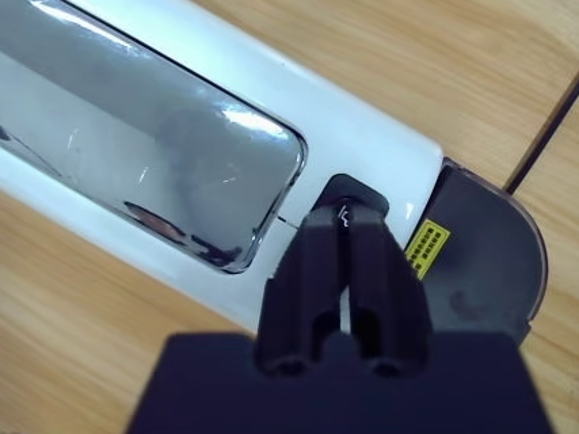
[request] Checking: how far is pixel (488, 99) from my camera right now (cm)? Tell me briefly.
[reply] Pixel (488, 99) sits 32.2 cm from the camera.
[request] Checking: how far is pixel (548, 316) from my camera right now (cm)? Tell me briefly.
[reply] Pixel (548, 316) sits 31.9 cm from the camera.
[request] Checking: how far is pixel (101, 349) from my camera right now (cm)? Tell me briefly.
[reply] Pixel (101, 349) sits 38.3 cm from the camera.
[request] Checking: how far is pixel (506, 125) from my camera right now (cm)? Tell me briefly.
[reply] Pixel (506, 125) sits 32.0 cm from the camera.
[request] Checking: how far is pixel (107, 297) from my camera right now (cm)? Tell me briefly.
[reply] Pixel (107, 297) sits 38.0 cm from the camera.
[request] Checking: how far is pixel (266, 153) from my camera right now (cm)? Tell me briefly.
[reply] Pixel (266, 153) sits 12.6 cm from the camera.
